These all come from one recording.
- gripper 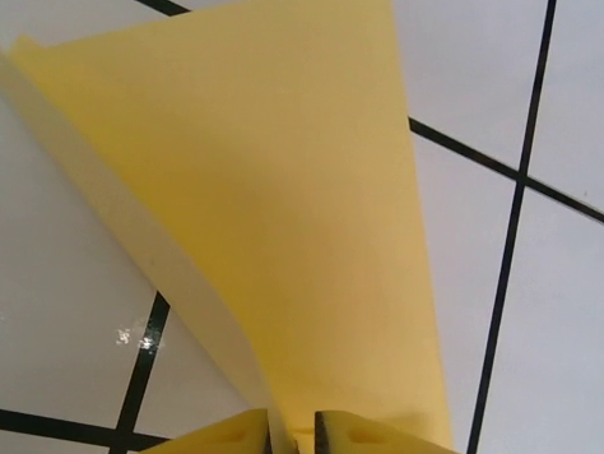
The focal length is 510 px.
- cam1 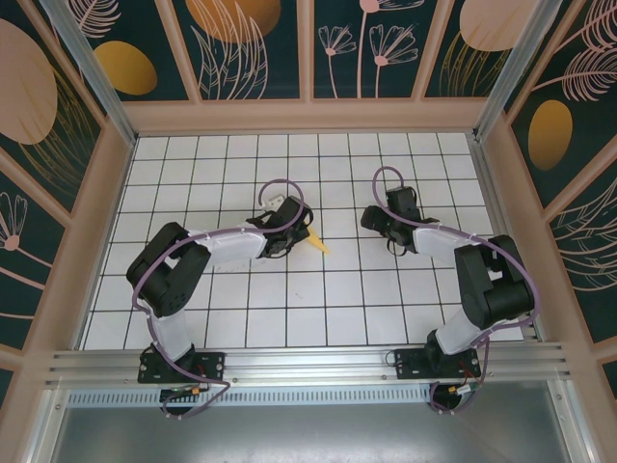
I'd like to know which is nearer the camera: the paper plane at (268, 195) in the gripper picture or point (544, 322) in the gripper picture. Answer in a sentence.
It's the paper plane at (268, 195) in the gripper picture.
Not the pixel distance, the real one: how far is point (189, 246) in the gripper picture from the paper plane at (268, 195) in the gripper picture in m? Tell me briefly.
Straight line: 0.023 meters.
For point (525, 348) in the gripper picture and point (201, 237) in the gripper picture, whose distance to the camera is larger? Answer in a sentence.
I think point (525, 348) in the gripper picture.
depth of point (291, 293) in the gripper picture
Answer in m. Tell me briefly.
About 0.124 meters from the camera.
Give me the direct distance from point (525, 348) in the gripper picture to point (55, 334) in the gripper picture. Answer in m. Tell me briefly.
approx 0.137 meters
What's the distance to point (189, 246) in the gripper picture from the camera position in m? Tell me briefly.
Close to 0.116 meters.
